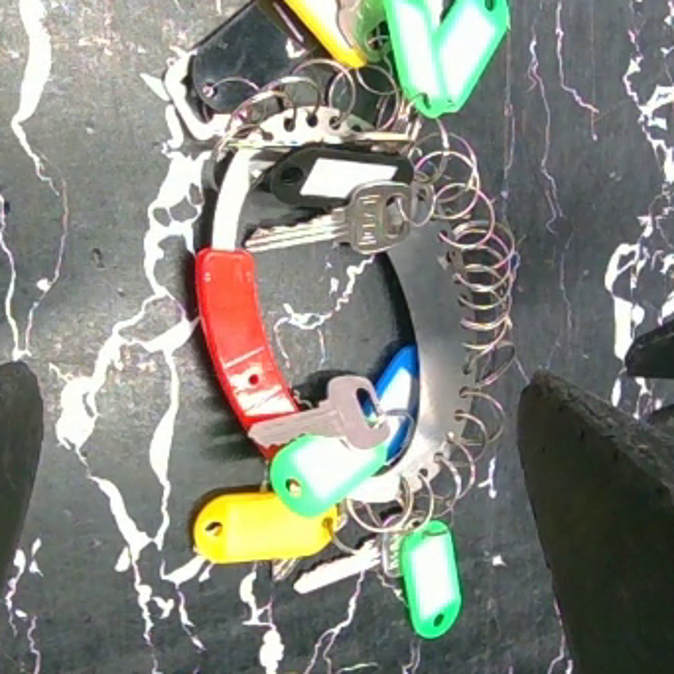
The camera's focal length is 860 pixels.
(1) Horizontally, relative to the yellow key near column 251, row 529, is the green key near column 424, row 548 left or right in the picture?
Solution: right
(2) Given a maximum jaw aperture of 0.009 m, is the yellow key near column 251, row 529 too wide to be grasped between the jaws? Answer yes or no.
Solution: Yes
